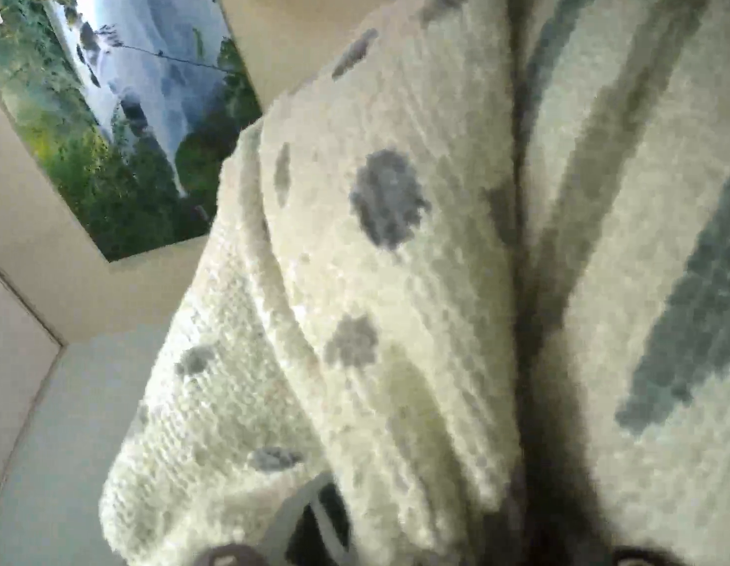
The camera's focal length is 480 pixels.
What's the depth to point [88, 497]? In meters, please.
1.48
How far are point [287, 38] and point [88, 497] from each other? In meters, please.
1.56
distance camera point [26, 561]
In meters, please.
1.34
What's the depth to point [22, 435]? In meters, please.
1.82
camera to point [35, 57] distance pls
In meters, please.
1.46
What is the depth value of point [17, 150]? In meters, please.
1.66
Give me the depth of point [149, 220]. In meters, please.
1.84
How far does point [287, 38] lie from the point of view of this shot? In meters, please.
1.48
